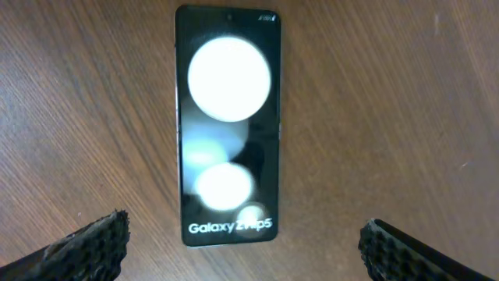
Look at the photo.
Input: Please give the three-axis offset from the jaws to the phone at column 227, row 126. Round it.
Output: 1 in to the left; 0 in up; 4 in forward.
